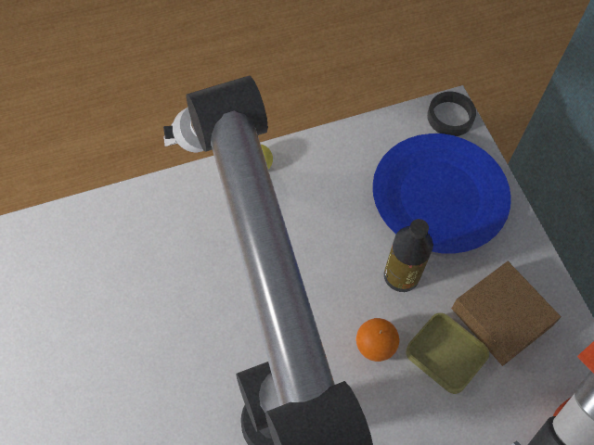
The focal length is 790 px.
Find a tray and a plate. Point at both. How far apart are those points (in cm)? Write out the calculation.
Tray: pixel (447, 352), depth ≈ 137.7 cm
Plate: pixel (443, 191), depth ≈ 152.7 cm
Offset across the image ≈ 28.6 cm
Depth offset = 152.7 − 137.7 = 15.0 cm
Distance = √(offset across the image² + depth offset²) = √(28.6² + 15.0²) = 32.3 cm
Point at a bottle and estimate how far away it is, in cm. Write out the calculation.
Location: (408, 256)
Opposite edges: (391, 249), (427, 261)
Span in pixels = √((427 − 391)² + (261 − 249)²) = 38 px
Actual span ≈ 6.3 cm
Distance = focal length × actual span / span in pixels = 790 × 6.3 / 38 = 131.0 cm
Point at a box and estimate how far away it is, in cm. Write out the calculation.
Location: (505, 312)
Opposite edges: (479, 282), (532, 342)
Span in pixels = √((532 − 479)² + (342 − 282)²) = 80 px
Actual span ≈ 13.4 cm
Distance = focal length × actual span / span in pixels = 790 × 13.4 / 80 = 132.3 cm
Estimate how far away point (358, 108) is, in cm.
247.4
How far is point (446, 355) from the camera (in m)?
1.374
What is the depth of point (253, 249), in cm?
99.1
